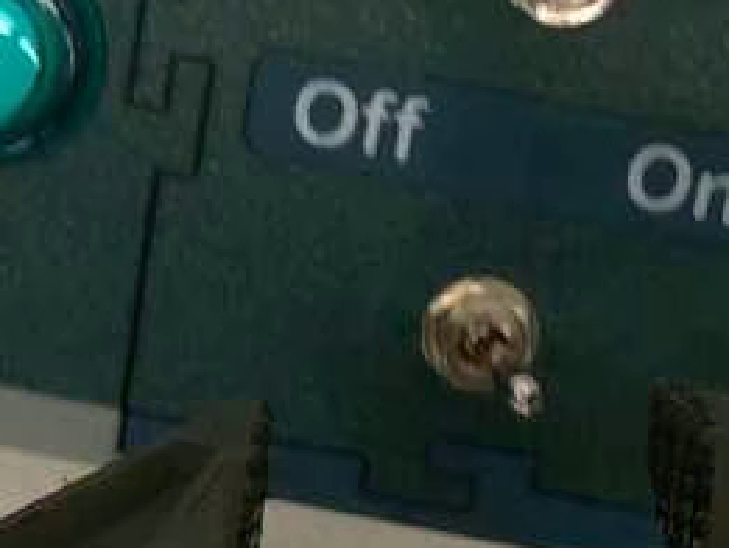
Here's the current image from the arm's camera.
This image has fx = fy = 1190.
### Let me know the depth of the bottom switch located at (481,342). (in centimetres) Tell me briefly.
It's 16.9 cm away.

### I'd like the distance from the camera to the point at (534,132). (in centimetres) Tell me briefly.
Depth: 16.2 cm.

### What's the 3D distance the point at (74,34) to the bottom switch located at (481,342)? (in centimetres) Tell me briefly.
7.1 cm or so.

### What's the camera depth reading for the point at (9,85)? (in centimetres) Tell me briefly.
The depth is 15.8 cm.

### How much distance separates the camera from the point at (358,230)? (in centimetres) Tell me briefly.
It's about 16.8 cm away.

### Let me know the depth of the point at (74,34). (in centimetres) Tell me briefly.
About 16.1 cm from the camera.

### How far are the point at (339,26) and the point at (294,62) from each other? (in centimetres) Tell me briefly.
My estimate is 0.8 cm.

